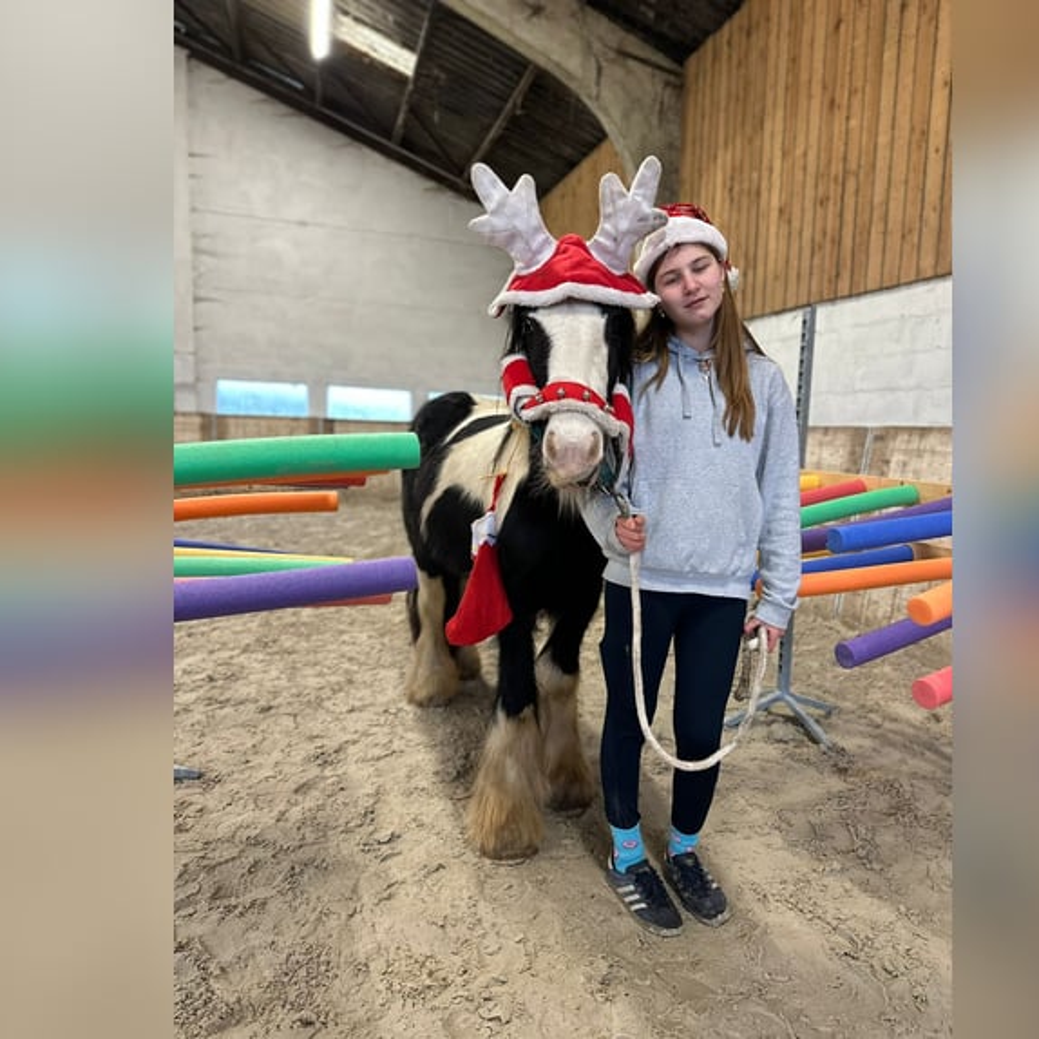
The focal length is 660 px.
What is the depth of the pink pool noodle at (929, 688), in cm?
109.1
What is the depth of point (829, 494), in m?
2.428
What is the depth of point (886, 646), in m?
1.573
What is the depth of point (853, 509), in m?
2.186
